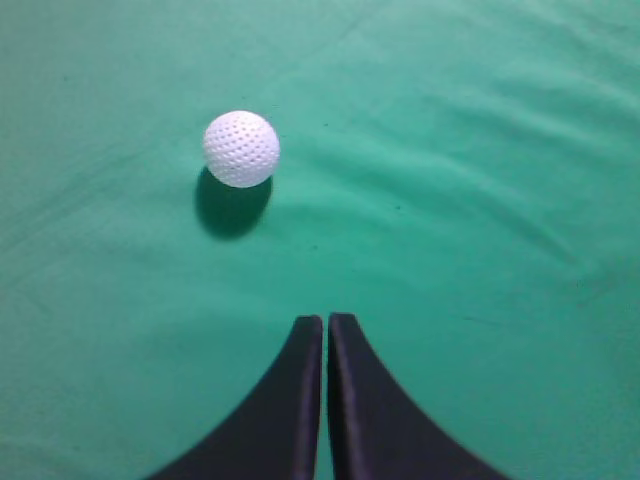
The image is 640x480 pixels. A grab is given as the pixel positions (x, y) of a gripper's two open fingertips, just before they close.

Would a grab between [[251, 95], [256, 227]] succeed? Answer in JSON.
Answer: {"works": true}

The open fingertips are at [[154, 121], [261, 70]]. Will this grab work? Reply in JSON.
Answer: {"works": false, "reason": "misses"}

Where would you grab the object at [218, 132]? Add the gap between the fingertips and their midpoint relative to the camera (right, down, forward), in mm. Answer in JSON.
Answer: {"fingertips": [[189, 174], [297, 146]], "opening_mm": 61, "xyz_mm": [-41, -34, 268]}

